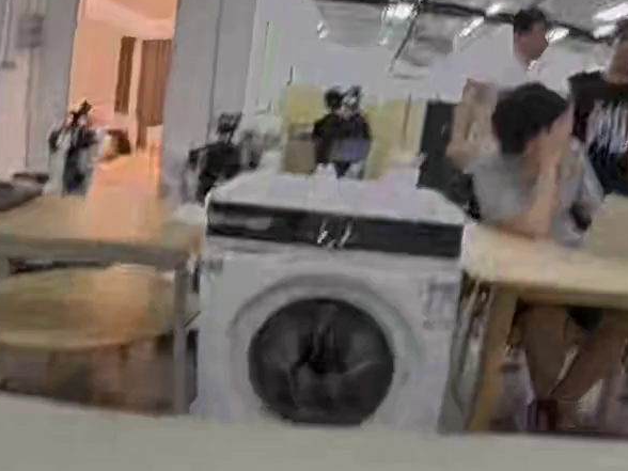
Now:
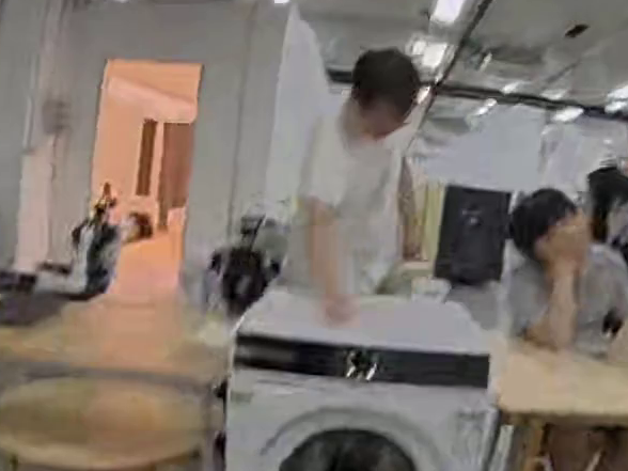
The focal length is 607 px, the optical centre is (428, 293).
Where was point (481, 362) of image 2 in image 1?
[453, 232]
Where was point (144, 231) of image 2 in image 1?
[122, 147]
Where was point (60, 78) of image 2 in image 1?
out of view
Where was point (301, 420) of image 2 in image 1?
[274, 288]
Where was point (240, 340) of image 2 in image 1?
[213, 208]
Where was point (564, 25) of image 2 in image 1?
out of view
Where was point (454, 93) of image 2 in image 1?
[438, 11]
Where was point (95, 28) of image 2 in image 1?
out of view
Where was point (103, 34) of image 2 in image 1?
out of view
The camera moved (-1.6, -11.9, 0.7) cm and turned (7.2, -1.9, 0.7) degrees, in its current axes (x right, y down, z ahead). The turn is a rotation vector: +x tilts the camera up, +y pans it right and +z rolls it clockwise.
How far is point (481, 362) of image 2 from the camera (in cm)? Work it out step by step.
Same point in image 1: (453, 232)
Lens distortion: small
Without the rotation = (453, 232) rotated by (-7.2, 1.9, -0.7) degrees = (473, 308)
Shift in y = 308 − 362 = -54 px
Pixels from centre = 308 − 293 = 15 px
Depth = (focal length × move down − pixels from centre × move ahead) / shift = (607 × (-11.9) − 15 × 0.7) / (-54) = (-7223.3 − 10.5) / (-54) = -7233.8 / (-54) = 134.0 cm
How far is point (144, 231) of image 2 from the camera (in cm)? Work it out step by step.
Same point in image 1: (122, 147)
Lens distortion: too large to triangulate
Estimated depth ≈ 647.0 cm
